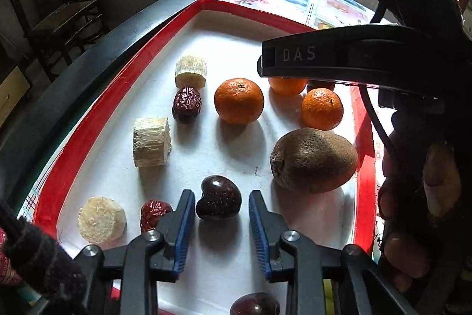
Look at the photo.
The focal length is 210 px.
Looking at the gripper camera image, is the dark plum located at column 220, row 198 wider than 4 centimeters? no
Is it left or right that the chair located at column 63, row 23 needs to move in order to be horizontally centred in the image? right
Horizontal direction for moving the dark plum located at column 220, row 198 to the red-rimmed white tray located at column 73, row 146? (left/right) left
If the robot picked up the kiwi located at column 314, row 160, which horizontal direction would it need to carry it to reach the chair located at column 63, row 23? left
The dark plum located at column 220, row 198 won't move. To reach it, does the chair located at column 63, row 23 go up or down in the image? down
